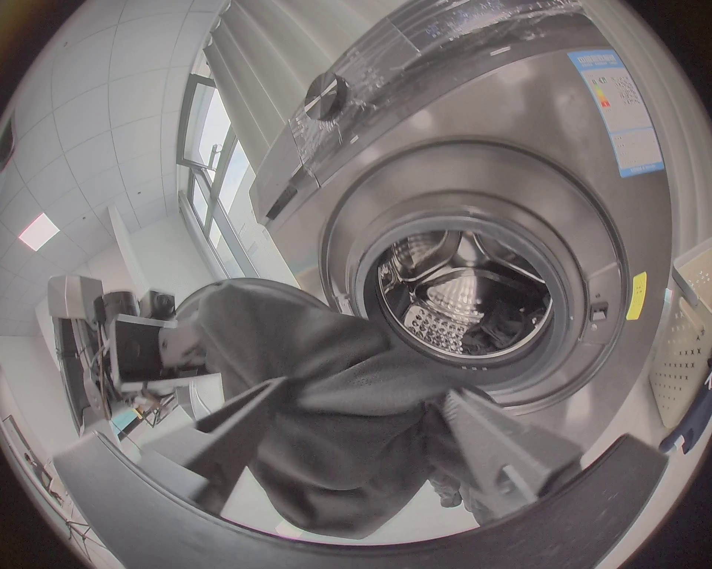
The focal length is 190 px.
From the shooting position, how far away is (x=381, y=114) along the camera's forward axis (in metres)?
0.148

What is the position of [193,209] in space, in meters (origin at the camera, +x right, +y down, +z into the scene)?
(-2.795, -1.278, 2.559)

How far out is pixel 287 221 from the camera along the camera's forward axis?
12.60 inches

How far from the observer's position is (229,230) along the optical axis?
229.7 centimetres

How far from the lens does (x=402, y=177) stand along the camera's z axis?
0.186 m

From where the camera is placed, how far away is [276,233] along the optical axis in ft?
1.193

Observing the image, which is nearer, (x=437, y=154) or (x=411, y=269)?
(x=437, y=154)

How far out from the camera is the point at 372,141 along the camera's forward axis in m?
0.171

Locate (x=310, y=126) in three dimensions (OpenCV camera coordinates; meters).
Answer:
(-0.056, -0.195, 0.194)

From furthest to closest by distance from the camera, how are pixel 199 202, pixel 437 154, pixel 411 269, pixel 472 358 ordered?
pixel 199 202 > pixel 411 269 > pixel 472 358 > pixel 437 154

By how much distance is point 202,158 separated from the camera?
71.62 inches

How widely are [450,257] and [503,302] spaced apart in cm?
17.7

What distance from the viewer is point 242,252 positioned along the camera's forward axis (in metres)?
2.409

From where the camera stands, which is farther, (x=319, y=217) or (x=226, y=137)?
(x=226, y=137)

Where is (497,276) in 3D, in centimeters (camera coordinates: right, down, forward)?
(35.8, -1.8, 42.1)

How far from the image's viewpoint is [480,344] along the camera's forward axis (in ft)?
1.165

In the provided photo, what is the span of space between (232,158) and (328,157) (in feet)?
6.739

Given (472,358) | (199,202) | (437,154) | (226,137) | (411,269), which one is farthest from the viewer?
(199,202)

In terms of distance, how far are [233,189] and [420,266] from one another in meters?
2.182

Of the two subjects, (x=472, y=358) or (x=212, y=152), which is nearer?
(x=472, y=358)

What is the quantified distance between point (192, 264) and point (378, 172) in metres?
3.635

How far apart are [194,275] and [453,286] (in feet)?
11.796

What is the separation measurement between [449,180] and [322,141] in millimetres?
150
